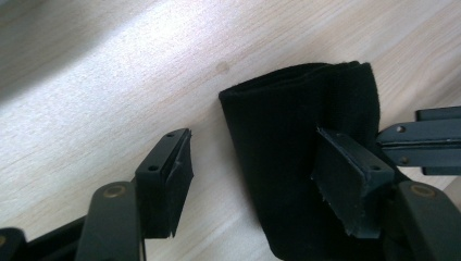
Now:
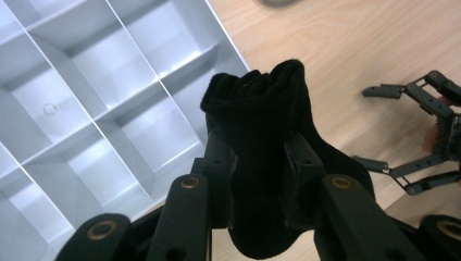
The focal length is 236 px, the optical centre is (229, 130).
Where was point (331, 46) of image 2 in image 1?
out of view
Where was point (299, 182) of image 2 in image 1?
on the gripper
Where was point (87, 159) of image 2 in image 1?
out of view
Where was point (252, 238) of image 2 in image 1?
moved
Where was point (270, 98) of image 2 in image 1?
on the gripper
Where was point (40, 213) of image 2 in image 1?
out of view
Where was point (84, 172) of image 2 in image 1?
out of view
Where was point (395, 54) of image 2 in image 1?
out of view
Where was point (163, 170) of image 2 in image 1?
out of view
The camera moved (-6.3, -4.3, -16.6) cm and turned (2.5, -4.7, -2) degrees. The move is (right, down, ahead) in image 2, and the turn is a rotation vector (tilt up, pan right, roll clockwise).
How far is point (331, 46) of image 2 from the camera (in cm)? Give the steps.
In image 1: out of view, so can't triangulate
Estimated depth ≈ 28.1 cm
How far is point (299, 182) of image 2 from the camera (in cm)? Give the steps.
In image 1: it moves with the camera, so can't triangulate
Estimated depth ≈ 7.5 cm
